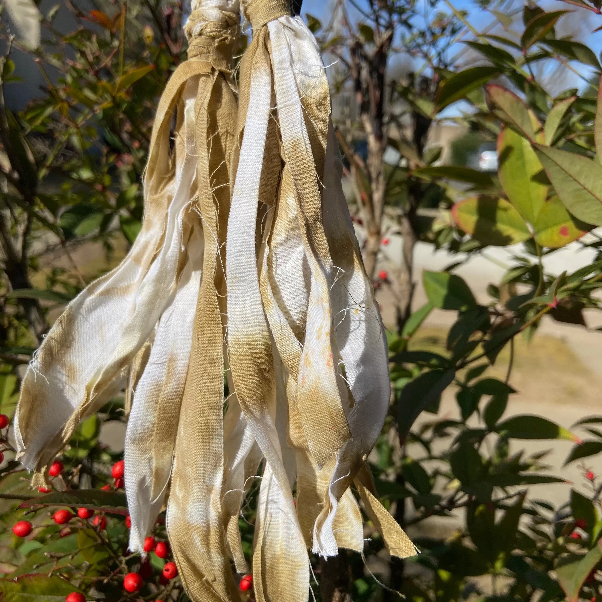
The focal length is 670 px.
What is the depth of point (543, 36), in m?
0.308
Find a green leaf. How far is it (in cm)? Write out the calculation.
Position in the image: (83, 500)
Endpoints: (21, 504), (127, 502)
Span in the image = sqrt((127 - 21)^2 + (504 - 502)^2) = 106 px
Actual span: about 3.9 cm
Distance = focal length * actual span / span in the image = 670 * 3.9 / 106 = 24.7 cm
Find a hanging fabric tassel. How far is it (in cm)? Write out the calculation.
Position in the image: (114, 301)
Endpoints: (32, 482), (201, 64)
Span in the image = sqrt((201 - 32)^2 + (482 - 64)^2) = 451 px
Actual span: about 15.6 cm
Distance = focal length * actual span / span in the image = 670 * 15.6 / 451 = 23.2 cm
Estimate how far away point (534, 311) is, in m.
0.316
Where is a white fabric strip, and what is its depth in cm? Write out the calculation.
Position in the image: (296, 139)
Endpoints: (285, 16), (325, 460)
Span in the image = sqrt((325 - 285)^2 + (460 - 16)^2) = 446 px
Actual span: about 13.5 cm
Distance = focal length * actual span / span in the image = 670 * 13.5 / 446 = 20.3 cm
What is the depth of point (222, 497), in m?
0.214
